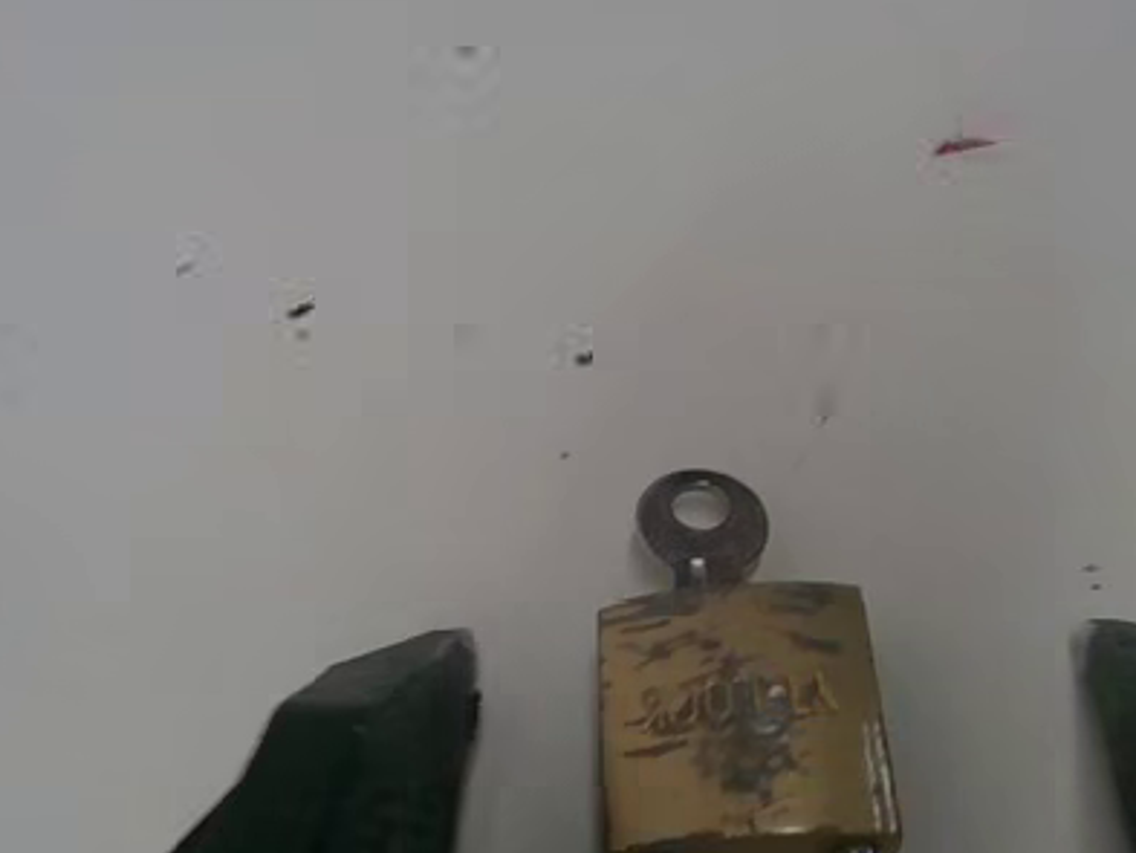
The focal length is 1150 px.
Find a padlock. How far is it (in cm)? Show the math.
Position in the image: (747, 756)
Endpoints: (604, 803), (891, 775)
Size in pixels = √((891 − 604)² + (803 − 775)²) = 288 px
Physical size ≈ 2.3 cm
Distance = focal length × physical size ÷ size in pixels = 1150 × 2.3 ÷ 288 = 9.2 cm
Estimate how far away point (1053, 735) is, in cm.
10.0
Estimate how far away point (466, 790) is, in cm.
10.0
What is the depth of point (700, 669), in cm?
9.4
